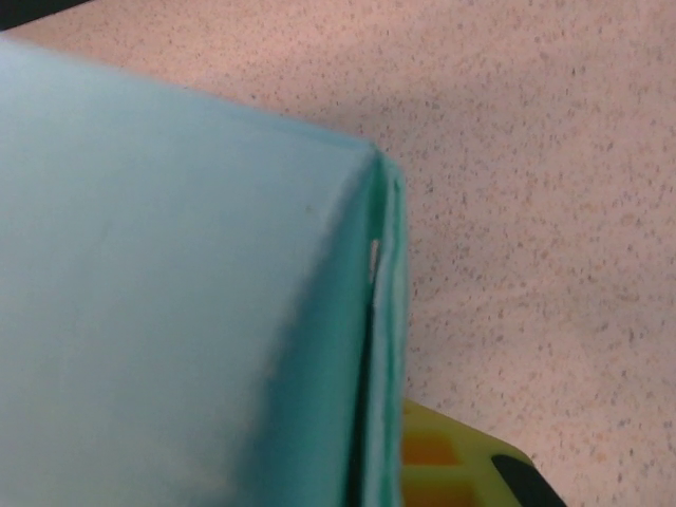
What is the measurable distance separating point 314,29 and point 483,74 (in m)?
0.15

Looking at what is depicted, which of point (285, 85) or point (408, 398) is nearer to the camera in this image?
point (408, 398)

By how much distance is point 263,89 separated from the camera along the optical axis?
0.34m

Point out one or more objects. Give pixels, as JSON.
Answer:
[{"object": "box", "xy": [160, 297]}]

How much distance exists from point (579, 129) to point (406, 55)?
14.0cm

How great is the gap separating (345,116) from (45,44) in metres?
0.38

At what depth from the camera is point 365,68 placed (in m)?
0.33

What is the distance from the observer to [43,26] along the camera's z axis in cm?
46.2

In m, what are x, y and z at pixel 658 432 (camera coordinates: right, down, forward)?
(0.150, 0.082, 0.192)

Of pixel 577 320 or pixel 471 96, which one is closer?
pixel 577 320

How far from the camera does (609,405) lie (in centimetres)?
20.1

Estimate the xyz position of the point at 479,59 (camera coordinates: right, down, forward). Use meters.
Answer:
(0.103, -0.147, 0.304)

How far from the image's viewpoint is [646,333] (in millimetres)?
209

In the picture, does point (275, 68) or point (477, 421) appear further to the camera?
point (275, 68)

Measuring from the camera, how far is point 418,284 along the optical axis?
0.25 metres

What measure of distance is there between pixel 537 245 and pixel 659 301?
0.07 meters

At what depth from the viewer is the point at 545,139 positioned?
0.870 feet

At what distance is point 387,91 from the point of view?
12.26 inches
